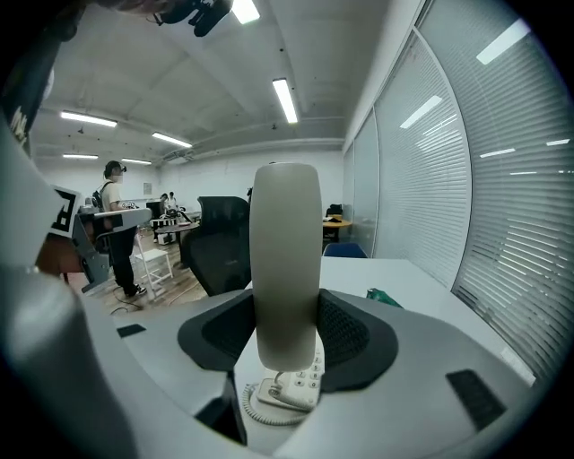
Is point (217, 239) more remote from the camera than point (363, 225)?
Nope

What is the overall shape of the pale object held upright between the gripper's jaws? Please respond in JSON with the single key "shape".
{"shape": "elongated with rounded ends"}

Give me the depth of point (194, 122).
~9.8 feet

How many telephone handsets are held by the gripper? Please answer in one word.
One

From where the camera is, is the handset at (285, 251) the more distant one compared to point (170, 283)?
Nope

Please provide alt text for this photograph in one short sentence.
A gripper with dark jaws holds a pale telephone handset above a white desk in an office.

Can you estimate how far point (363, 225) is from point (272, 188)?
~7.2 feet

